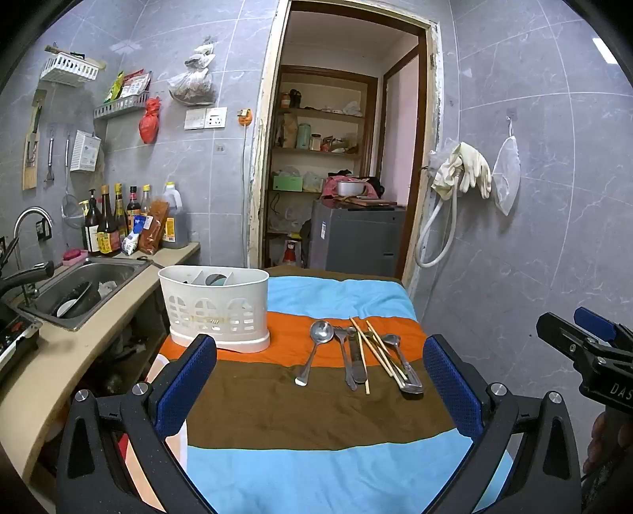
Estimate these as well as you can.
the striped cloth at (317, 415) depth (from camera) ... 0.272m
the large metal spoon at (317, 339) distance from viewpoint ... 0.433m
distance camera to the white plastic utensil holder at (216, 305) ... 0.343m
camera range to the hose at (453, 214) ... 0.850m
the grey cabinet at (356, 237) z-depth ... 1.386m
the fork at (344, 356) depth estimate ... 0.394m
pixel (132, 152) camera depth ... 0.730m
